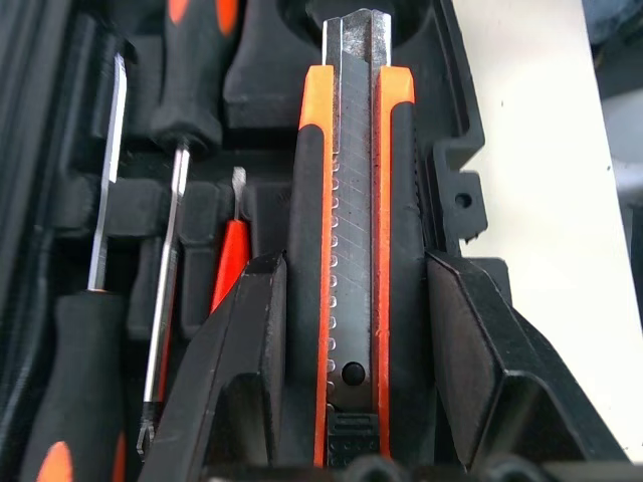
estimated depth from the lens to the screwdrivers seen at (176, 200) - 12.0 cm
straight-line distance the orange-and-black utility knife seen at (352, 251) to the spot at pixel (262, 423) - 4.9 cm
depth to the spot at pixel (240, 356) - 6.3 cm
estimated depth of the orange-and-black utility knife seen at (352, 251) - 10.1 cm
